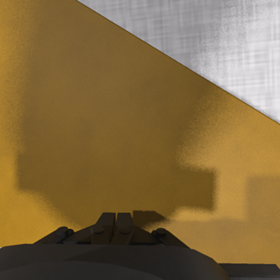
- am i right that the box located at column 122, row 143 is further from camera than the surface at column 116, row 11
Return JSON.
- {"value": false}
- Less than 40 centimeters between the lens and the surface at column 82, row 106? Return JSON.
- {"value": true}
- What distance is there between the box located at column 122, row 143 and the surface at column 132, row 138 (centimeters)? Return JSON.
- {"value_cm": 0.7}
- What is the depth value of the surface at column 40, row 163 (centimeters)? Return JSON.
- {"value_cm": 15.3}
